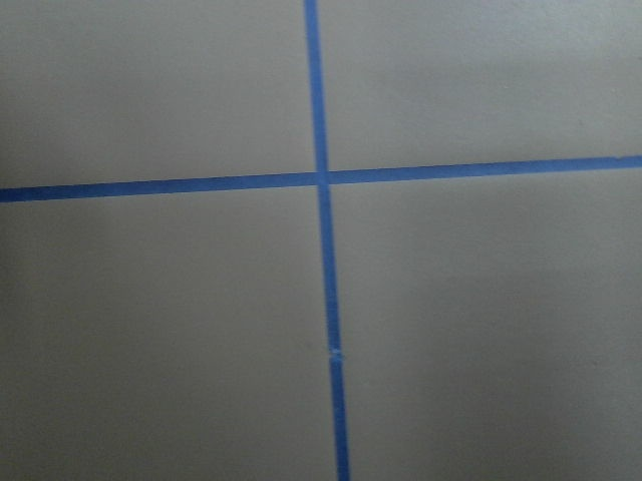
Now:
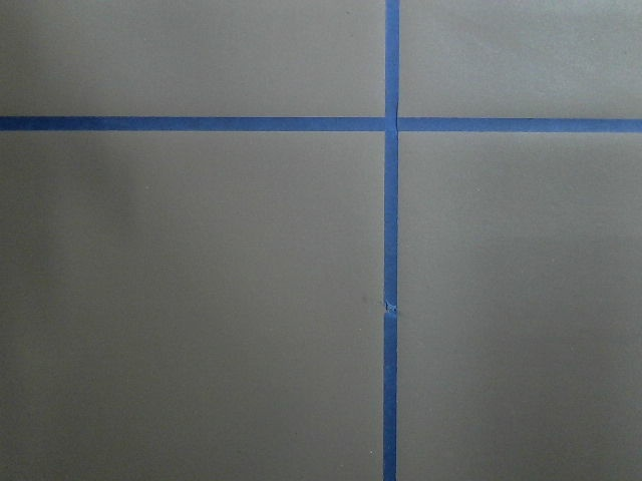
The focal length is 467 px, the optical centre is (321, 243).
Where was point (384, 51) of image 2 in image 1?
[311, 111]
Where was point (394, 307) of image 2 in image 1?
[338, 351]
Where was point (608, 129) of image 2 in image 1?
[526, 170]
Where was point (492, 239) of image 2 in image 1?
[425, 280]
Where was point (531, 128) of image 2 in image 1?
[454, 174]
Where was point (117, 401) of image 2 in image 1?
[75, 461]
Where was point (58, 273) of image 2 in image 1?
[10, 341]
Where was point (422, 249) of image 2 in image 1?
[361, 293]
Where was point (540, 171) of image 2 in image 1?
[466, 213]
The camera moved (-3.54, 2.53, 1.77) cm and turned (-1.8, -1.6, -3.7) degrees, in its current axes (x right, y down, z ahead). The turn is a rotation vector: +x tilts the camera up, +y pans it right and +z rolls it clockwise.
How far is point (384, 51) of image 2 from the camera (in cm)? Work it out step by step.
Match in image 1: (311, 111)
Lens distortion: small
Without the rotation = (311, 111) rotated by (1.8, 1.6, 3.7) degrees = (333, 95)
Parallax in x = 333 - 384 = -51 px
Pixels from centre = 333 - 321 = 12 px
Depth = (focal length * move right - pixels from centre * move ahead) / parallax = (467 * (-3.54) - 12 * 1.77) / (-51) = (-1653.18 - 21.24) / (-51) = -1674.42 / (-51) = 32.8 cm
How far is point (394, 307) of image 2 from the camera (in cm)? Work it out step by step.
Match in image 1: (338, 351)
Lens distortion: small
Without the rotation = (338, 351) rotated by (1.8, 1.6, 3.7) degrees = (344, 337)
Parallax in x = 344 - 394 = -50 px
Pixels from centre = 344 - 321 = 23 px
Depth = (focal length * move right - pixels from centre * move ahead) / parallax = (467 * (-3.54) - 23 * 1.77) / (-50) = (-1653.18 - 40.71) / (-50) = -1693.89 / (-50) = 33.9 cm
